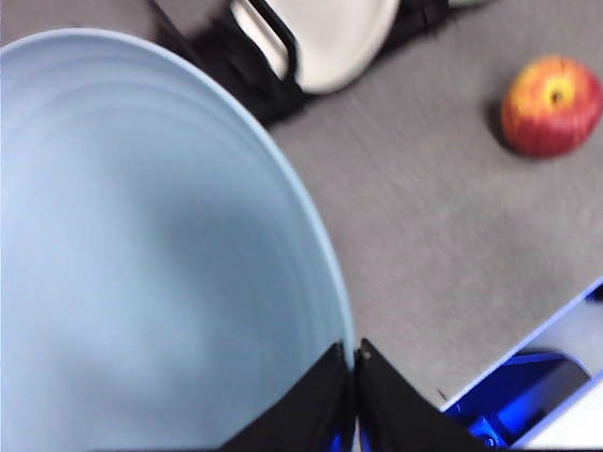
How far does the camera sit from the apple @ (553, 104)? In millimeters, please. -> 357 millimeters
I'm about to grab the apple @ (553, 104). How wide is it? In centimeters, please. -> 6.8 centimeters
